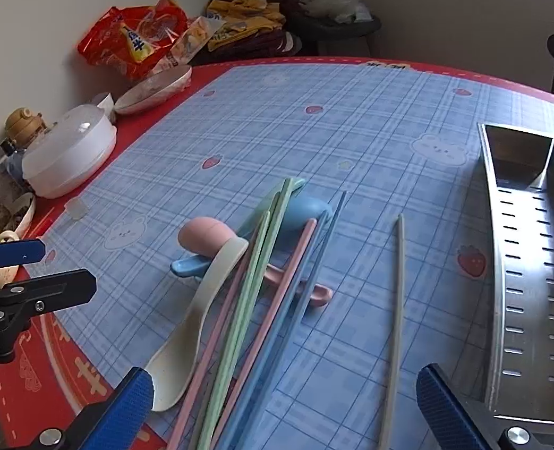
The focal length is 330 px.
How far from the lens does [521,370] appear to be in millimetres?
155

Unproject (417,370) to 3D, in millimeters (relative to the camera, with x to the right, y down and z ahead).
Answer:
(92, 91, 182)

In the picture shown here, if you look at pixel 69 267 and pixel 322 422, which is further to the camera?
pixel 69 267

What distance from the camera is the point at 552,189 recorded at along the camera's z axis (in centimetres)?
24.4

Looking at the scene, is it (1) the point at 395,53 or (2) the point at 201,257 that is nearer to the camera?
(2) the point at 201,257

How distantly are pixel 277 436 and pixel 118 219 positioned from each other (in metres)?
0.336

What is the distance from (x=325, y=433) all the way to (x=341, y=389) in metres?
0.031

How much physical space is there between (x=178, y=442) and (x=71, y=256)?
12.16 inches

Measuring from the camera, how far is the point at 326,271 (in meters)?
0.255

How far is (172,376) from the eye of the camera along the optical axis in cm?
21.3

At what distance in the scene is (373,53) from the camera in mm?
1176

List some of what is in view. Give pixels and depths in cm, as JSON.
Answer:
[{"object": "empty perforated steel tray", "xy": [551, 266], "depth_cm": 19.6}]

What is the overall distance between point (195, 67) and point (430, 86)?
63.9 centimetres

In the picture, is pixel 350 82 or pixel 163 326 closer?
pixel 163 326

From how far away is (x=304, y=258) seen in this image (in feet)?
0.824

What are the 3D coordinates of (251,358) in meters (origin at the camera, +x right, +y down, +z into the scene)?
(-0.018, 0.090, 0.209)

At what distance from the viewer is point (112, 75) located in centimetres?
78.8

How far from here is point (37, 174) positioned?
0.465 m
